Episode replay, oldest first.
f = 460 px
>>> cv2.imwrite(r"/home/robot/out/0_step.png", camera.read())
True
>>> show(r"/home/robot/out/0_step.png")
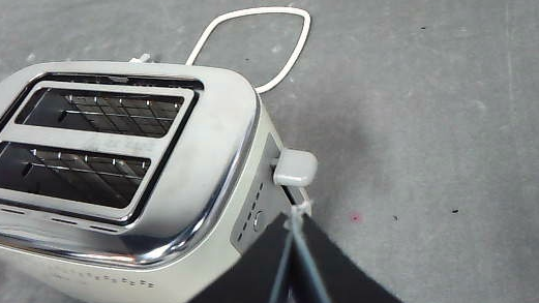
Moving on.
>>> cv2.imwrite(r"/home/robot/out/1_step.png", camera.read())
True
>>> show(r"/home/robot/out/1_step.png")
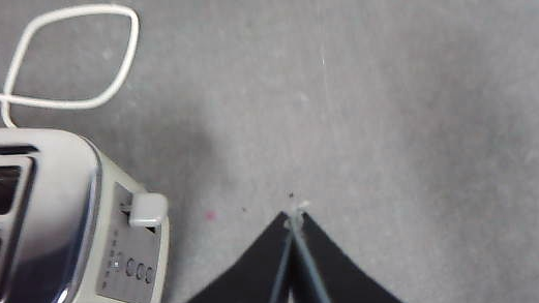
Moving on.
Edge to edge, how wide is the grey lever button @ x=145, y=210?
28mm.
